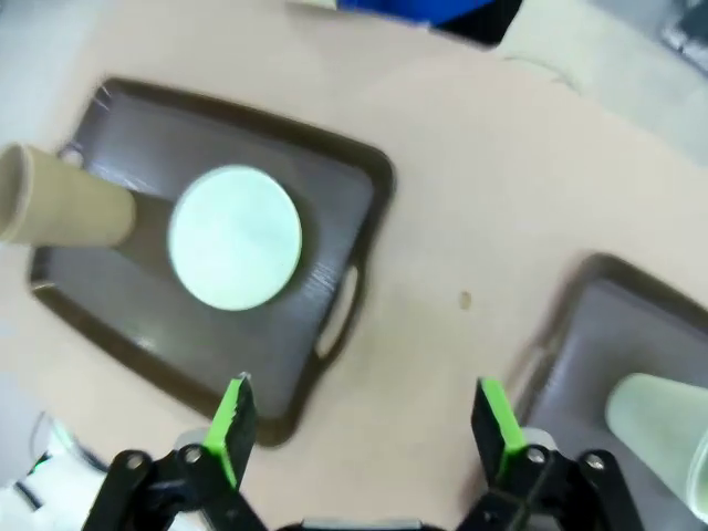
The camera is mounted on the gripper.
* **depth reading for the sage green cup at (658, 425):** 22.6 cm
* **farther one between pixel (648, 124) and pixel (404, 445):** pixel (648, 124)
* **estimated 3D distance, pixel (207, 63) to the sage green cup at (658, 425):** 55.3 cm
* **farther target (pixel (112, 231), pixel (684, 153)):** pixel (684, 153)
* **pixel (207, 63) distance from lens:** 38.8 cm
